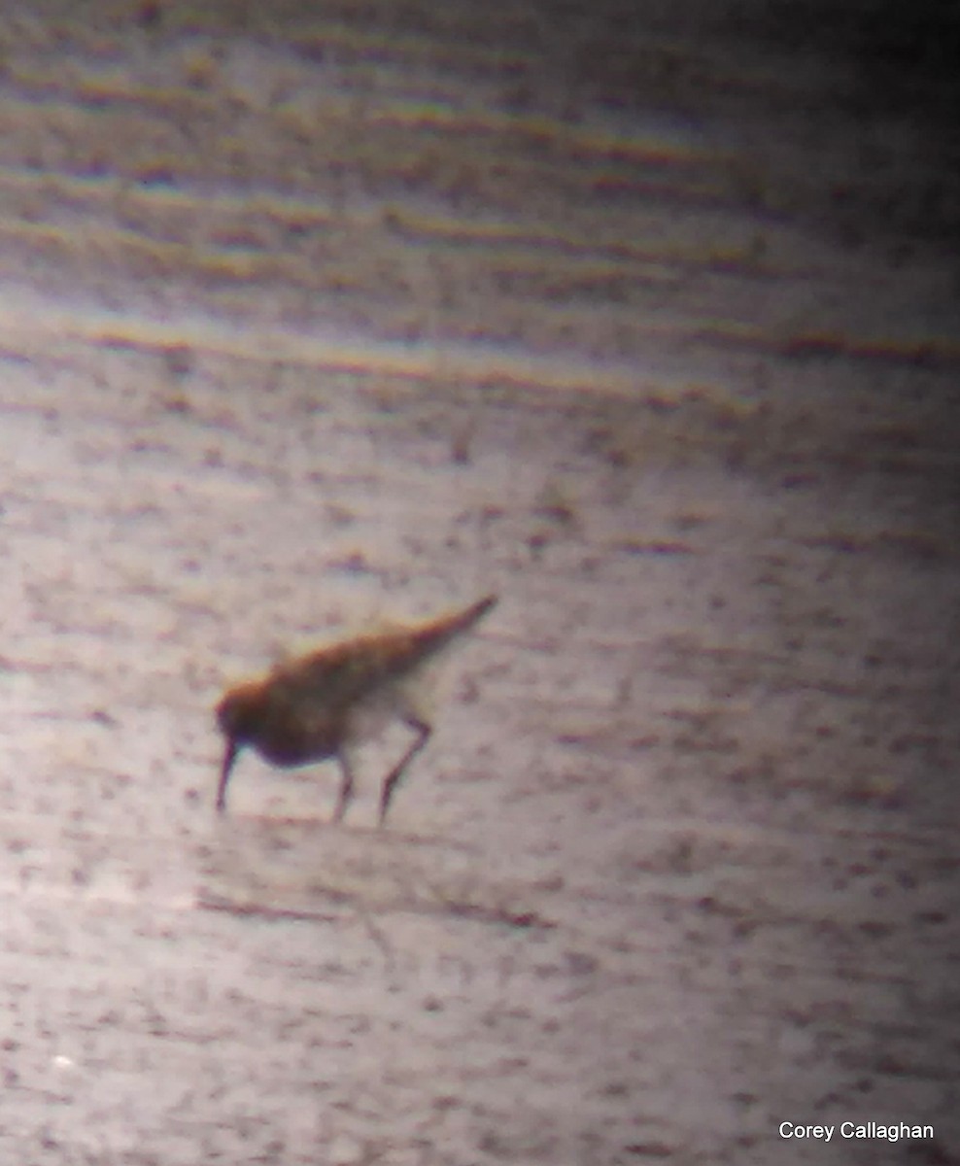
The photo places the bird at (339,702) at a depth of 88.6 cm.
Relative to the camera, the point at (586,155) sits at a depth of 92.8 cm.
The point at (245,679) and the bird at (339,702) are 5.0 cm apart.
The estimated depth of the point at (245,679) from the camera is 89.8 cm.
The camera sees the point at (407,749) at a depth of 89.5 cm.
